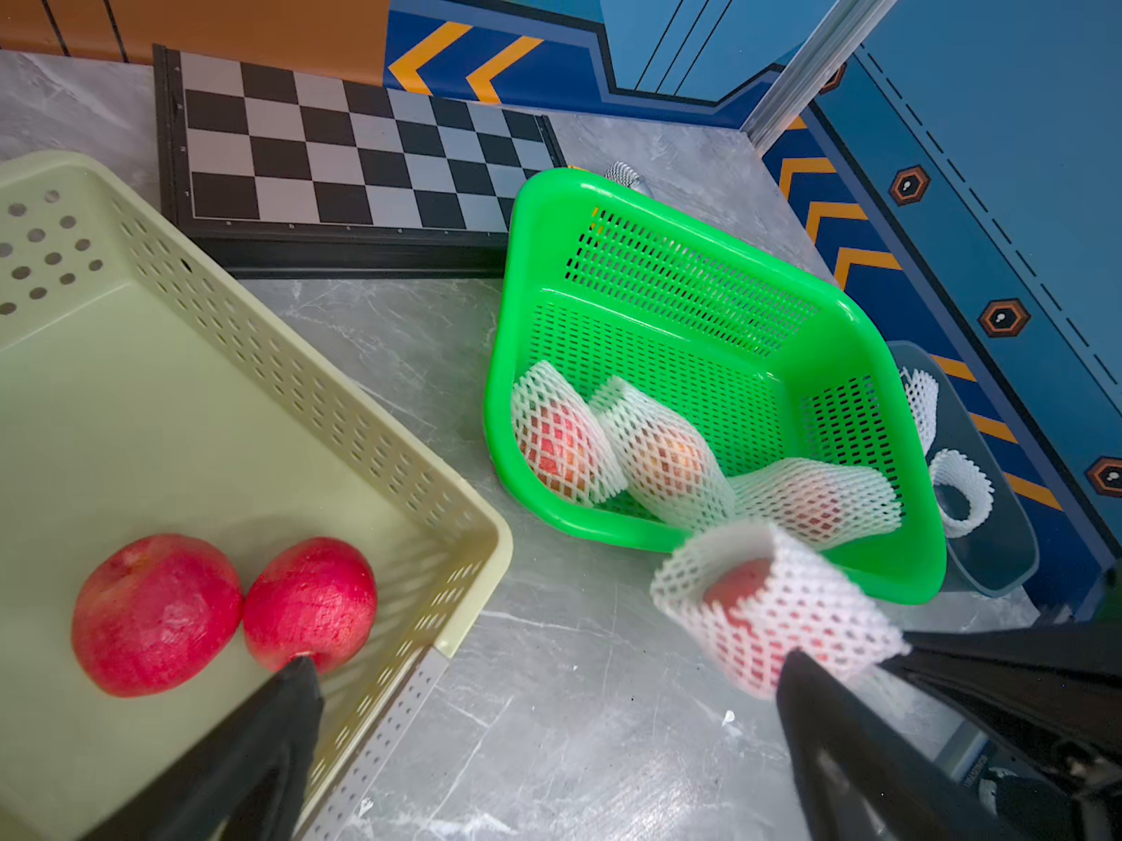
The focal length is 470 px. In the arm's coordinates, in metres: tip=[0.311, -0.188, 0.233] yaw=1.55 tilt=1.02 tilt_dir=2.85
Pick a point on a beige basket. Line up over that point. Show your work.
Beige basket: at (345, 422)
Spot straight below the gripper: (429, 680)
Error right in the picture ≈ -0.056 m
Error up in the picture ≈ 0.120 m
Picture right, in the arm's axes = (cos(yaw), sin(yaw)) = (cos(1.55), sin(1.55)) = (0.021, 1.000)
Picture up, in the arm's axes = (-sin(yaw), cos(yaw)) = (-1.000, 0.021)
Move = error right × picture right + error up × picture up = -0.056 × (0.021, 1.000) + 0.120 × (-1.000, 0.021) = (-0.121, -0.053) m
New position = tip + move = (0.311, -0.188) + (-0.121, -0.053) = (0.190, -0.241) m
Distance to move = √((-0.121)² + (-0.053)²) = 0.132 m
Lined up before moving (within 0.02 m)? 0.132 ≥ 0.02, so no
